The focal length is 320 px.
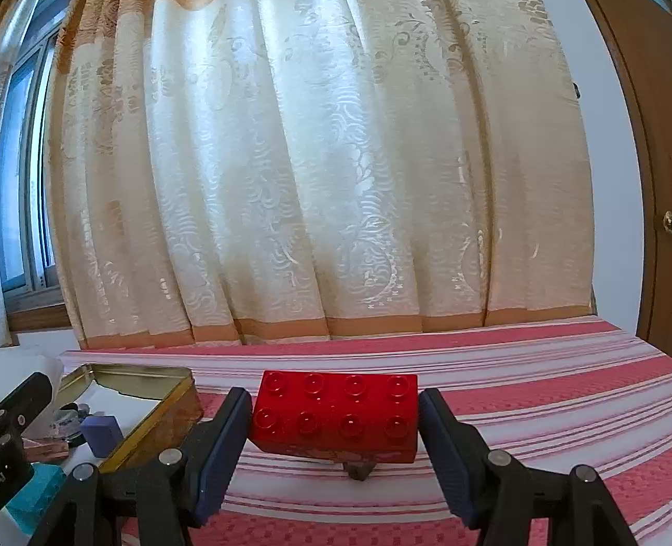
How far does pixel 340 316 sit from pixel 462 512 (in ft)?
1.507

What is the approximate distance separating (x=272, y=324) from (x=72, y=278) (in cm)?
47.7

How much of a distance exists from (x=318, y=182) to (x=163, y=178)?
25.6 cm

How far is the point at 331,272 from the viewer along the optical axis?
1.651 feet

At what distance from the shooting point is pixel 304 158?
1.538 ft

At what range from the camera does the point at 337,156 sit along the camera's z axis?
18.01 inches

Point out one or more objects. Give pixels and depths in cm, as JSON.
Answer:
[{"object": "open gold tin", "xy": [141, 404], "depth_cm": 31.3}, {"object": "red studded brick", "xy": [337, 417], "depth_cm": 10.1}, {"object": "small purple box", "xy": [104, 432], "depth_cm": 20.6}]

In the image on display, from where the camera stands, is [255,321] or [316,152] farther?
[255,321]

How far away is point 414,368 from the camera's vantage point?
1.268 ft

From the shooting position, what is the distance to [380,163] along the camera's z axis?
44.7cm

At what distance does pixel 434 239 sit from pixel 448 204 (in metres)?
0.060

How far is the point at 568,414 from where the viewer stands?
0.754 feet

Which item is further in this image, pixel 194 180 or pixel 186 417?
pixel 194 180

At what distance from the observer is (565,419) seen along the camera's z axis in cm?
22.5

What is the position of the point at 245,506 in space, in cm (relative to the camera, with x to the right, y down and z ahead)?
(-6.6, 16.7, 17.9)

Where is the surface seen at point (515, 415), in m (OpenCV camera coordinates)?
(0.177, 0.134, 0.253)

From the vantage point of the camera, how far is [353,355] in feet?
1.457

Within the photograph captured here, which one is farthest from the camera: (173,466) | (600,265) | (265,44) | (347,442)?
(600,265)
